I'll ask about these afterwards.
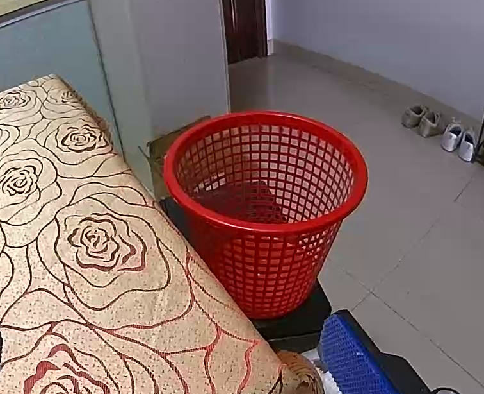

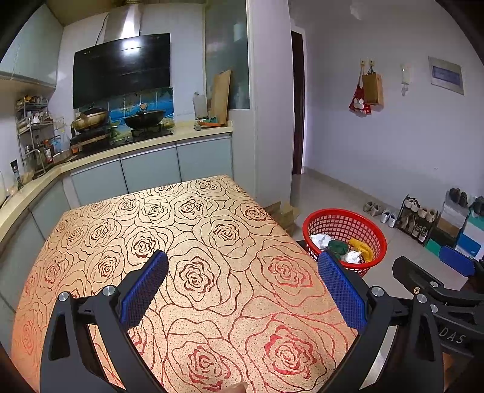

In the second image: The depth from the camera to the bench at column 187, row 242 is 0.35 m.
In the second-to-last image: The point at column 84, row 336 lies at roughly 0.23 m from the camera.
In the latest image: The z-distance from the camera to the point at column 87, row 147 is 0.91 m.
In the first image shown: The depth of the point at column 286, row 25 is 2.37 m.
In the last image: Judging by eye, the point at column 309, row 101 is 2.07 m from the camera.
